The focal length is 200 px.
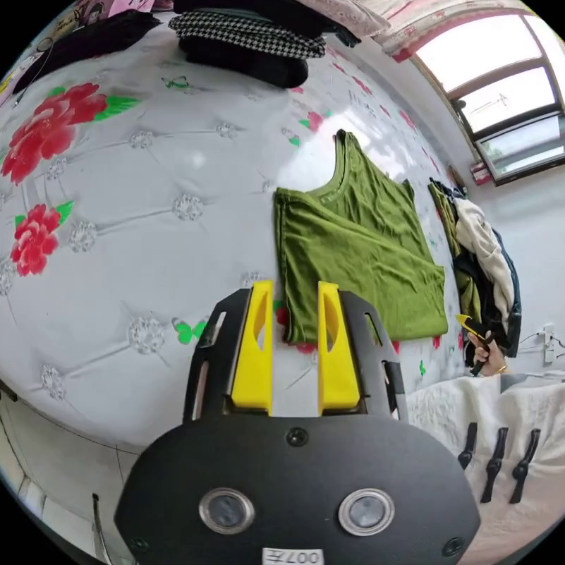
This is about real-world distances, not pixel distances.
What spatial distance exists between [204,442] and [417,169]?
114.1cm

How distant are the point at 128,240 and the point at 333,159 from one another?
0.411 meters

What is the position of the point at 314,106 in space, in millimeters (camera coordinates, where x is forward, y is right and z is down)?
(402, 73, -471)

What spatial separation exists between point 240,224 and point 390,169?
0.588m

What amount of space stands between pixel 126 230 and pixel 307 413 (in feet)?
1.034

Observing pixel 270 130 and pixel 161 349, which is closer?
pixel 161 349

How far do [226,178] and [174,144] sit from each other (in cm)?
9.4

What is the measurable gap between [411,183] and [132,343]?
35.93 inches

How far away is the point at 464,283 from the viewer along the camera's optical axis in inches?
26.17

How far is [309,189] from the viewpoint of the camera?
321mm

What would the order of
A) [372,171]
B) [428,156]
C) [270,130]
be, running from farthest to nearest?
[428,156], [372,171], [270,130]

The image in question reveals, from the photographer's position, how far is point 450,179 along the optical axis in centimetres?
139.1

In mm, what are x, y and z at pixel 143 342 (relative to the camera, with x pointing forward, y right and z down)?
(167, -139, 59)

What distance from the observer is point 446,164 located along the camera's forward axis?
1.505 meters

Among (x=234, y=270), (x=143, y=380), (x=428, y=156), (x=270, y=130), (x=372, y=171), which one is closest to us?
(x=143, y=380)

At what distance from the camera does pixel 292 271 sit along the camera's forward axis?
0.264 meters

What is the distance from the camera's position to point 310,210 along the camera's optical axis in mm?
292

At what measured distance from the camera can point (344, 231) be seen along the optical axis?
316 mm

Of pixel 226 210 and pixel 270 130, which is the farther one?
pixel 270 130

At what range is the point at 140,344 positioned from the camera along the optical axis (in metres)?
0.164

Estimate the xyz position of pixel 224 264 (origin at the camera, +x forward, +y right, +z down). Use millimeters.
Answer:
(229, -68, -21)

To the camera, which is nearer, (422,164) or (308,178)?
(308,178)

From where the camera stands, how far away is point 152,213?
0.641ft
